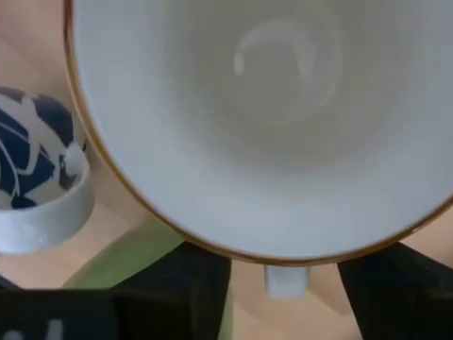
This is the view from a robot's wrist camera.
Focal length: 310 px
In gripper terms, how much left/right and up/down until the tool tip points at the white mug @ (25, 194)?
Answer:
Left: 10.6cm and up: 0.3cm
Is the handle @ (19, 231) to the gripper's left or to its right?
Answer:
Left
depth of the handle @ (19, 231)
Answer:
~9.6cm
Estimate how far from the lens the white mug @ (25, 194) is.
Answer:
~12.5cm
